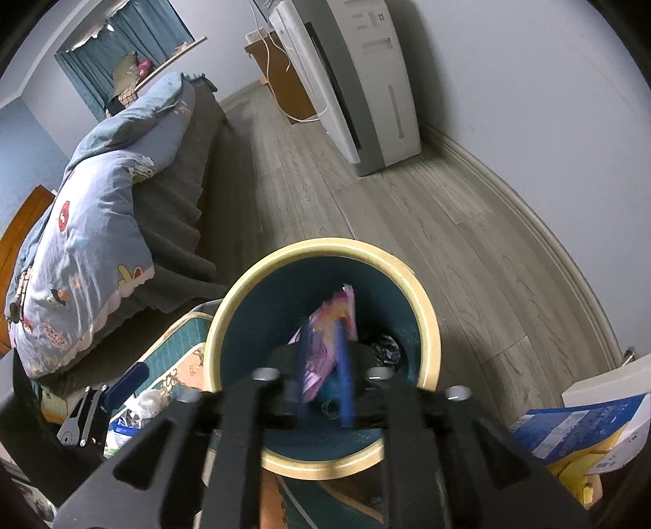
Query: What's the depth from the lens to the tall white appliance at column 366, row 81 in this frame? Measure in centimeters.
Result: 49.1 cm.
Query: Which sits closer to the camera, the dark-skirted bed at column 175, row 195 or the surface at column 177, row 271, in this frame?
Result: The surface at column 177, row 271.
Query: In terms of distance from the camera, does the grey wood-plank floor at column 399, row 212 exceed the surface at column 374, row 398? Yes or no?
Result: Yes.
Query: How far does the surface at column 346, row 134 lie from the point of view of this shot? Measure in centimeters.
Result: 61.7 cm.
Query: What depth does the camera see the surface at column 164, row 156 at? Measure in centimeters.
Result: 56.2 cm.
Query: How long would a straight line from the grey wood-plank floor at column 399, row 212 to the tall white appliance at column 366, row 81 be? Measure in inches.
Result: 13.9 in.
